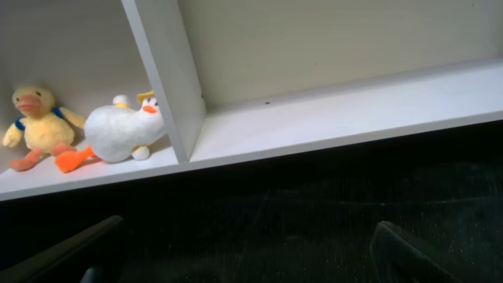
<question>Are my fingertips within 14 centimeters of the flat white divider at (161, 71)?
(a) Yes (b) No</question>
<answer>b</answer>
